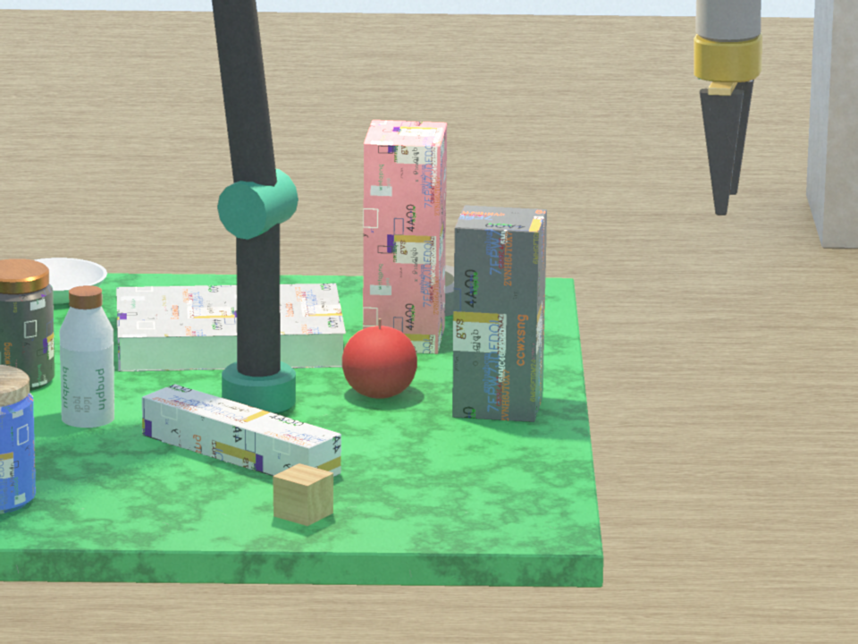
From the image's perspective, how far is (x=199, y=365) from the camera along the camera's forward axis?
3636 millimetres

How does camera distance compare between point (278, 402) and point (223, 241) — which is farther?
point (223, 241)

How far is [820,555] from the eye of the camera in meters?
5.304

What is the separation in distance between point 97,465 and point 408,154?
454 millimetres

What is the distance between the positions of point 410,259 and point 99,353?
0.348m

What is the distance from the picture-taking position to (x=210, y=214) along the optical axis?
673.7cm

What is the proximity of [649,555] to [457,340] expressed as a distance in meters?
1.850

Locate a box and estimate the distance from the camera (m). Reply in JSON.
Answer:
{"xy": [405, 230], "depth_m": 3.646}

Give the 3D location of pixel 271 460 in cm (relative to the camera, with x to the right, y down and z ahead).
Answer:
(-13.9, 12.2, 337.6)

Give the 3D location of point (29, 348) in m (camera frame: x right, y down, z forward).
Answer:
(-0.371, 0.025, 3.558)

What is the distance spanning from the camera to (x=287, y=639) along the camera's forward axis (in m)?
5.020

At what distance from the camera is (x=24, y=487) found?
129.68 inches

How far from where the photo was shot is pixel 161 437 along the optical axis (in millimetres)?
3456

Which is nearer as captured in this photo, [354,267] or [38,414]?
[38,414]

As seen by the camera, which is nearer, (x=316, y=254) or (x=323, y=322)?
(x=323, y=322)

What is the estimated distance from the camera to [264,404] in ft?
11.527

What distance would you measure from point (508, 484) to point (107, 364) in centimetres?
39.3

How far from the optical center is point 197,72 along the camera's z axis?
7.602 meters
